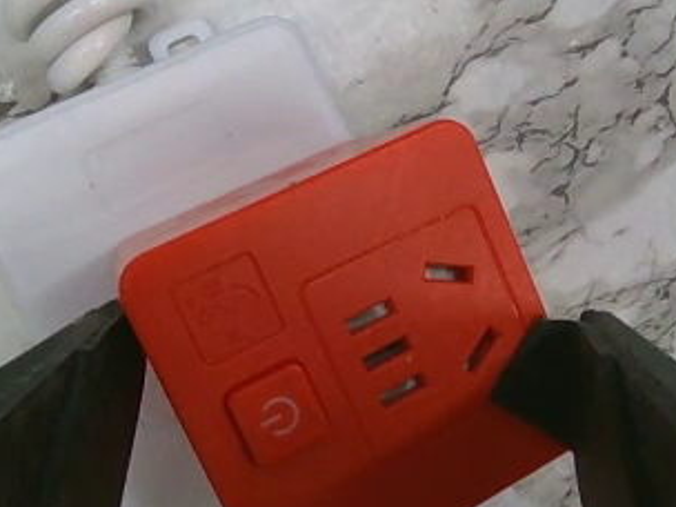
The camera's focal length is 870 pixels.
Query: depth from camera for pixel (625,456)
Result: Close to 11.0 cm.
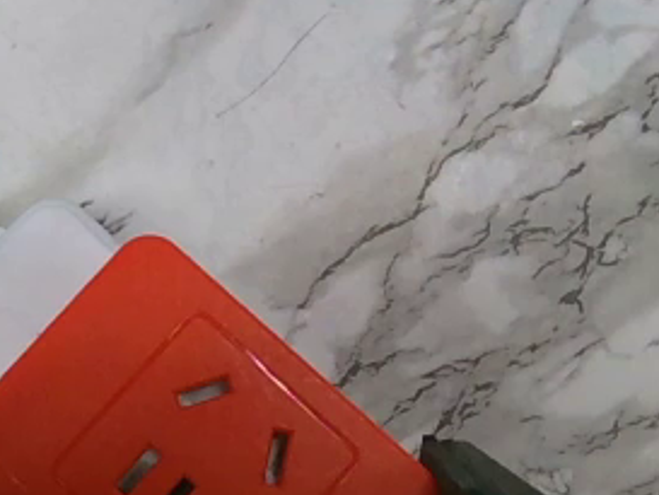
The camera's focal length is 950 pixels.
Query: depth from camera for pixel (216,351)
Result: Close to 13.3 cm.
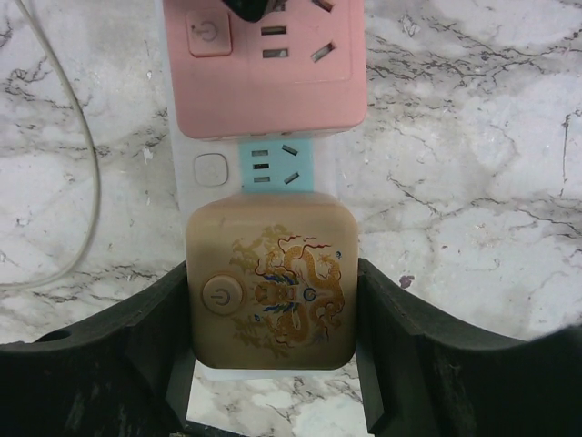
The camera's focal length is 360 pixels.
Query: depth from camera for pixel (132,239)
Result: Close to 22.2 cm.
